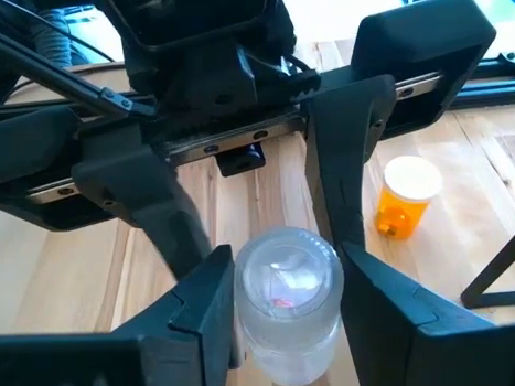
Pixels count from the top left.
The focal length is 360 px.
(1) Suppose the orange bottle at pixel (x=412, y=174) gets flicked horizontally so it leaves the picture as soon as possible. Does it go right or left?
A) left B) right
Solution: B
(2) With x growing to the right, is centre_x minus the orange bottle at pixel (x=412, y=174)'s x greater than zero?
A) no B) yes
Solution: A
